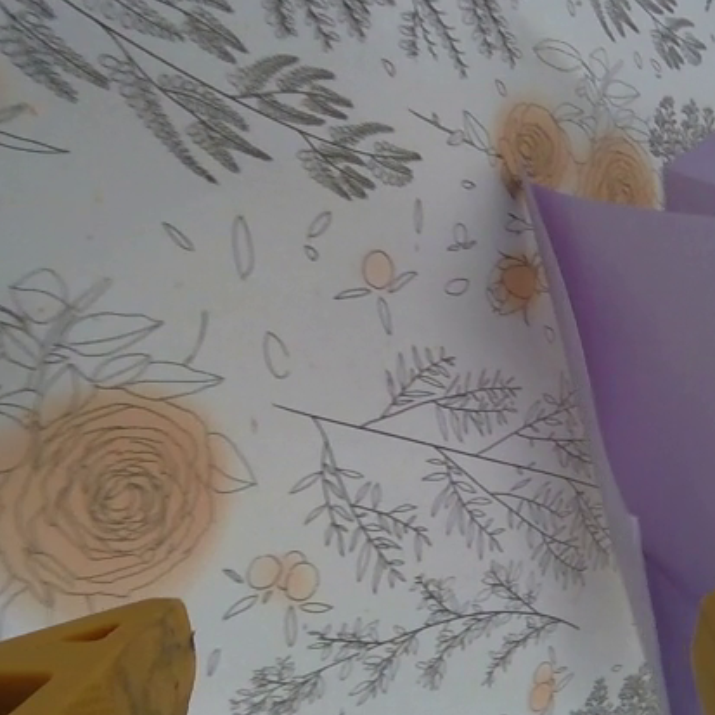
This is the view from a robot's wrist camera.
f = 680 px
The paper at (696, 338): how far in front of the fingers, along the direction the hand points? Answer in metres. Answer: 0.085 metres in the pointing direction.
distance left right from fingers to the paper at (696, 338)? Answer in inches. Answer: That's 2.5 inches right.
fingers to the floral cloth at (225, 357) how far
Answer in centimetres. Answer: The gap is 8.0 centimetres.
